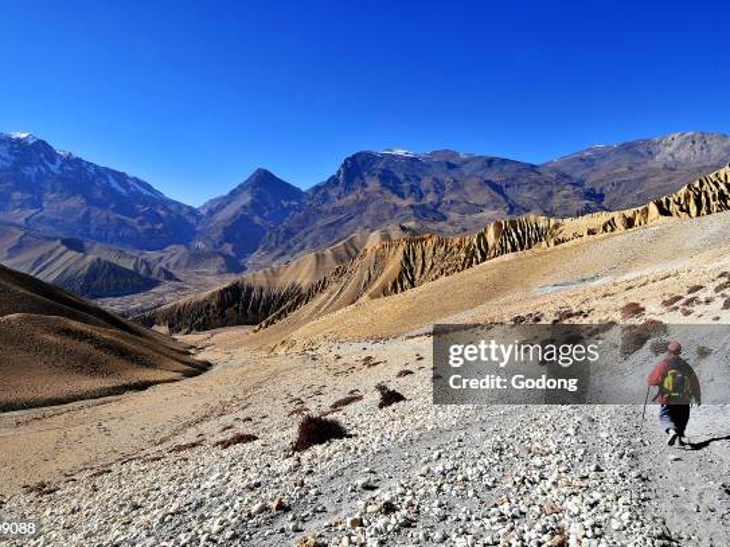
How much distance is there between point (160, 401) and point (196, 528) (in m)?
45.9

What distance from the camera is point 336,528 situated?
406 inches

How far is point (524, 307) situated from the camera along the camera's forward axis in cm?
5660

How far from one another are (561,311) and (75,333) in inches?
2468

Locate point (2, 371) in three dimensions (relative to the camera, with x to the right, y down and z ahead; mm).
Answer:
(-40488, 10970, 58851)

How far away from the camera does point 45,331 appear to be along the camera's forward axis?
6884cm

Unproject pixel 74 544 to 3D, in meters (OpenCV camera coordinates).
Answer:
(-6.56, 6.14, 11.93)

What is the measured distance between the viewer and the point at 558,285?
2827 inches

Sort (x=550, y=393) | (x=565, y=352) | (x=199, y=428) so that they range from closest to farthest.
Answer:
(x=550, y=393) → (x=565, y=352) → (x=199, y=428)

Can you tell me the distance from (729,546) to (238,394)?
4467 centimetres

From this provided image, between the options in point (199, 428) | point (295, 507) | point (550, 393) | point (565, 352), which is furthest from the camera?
point (199, 428)

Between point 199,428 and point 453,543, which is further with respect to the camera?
point 199,428

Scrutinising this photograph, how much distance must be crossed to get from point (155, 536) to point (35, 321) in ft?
232

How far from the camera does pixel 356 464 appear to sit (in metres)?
14.9

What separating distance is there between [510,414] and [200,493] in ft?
36.6

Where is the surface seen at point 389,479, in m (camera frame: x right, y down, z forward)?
(0.60, 5.13, 13.25)

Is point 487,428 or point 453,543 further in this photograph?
point 487,428

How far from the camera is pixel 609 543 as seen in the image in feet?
28.1

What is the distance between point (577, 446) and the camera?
1402 centimetres

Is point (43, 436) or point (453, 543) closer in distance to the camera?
point (453, 543)

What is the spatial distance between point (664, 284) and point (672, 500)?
101ft

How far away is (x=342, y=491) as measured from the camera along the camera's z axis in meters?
12.7

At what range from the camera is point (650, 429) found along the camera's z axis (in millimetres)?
15680
